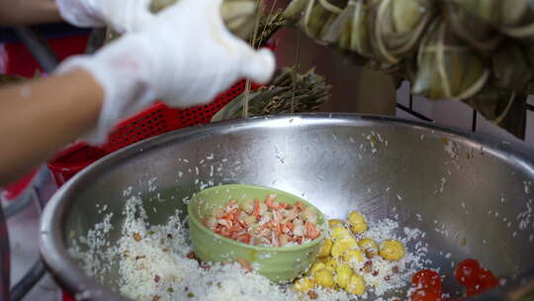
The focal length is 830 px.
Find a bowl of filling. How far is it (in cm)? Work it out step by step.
Position in the image: (256, 230)
Endpoints: (189, 216), (321, 243)
Apparent size = sqrt((321 - 189)**2 + (243 - 216)**2) = 135 px
Actual size ~ 15.3 cm
Depth = focal length * actual size / apparent size = 830 * 15.3 / 135 = 94.1 cm
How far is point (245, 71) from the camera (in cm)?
73.5
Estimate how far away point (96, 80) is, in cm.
65.7
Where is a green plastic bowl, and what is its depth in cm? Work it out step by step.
Position in the image: (253, 254)
Endpoints: (187, 209), (314, 260)
Apparent size = sqrt((314 - 187)**2 + (260 - 209)**2) = 137 px
Actual size ~ 15.1 cm
Depth = focal length * actual size / apparent size = 830 * 15.1 / 137 = 91.5 cm
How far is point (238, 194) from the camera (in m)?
0.989
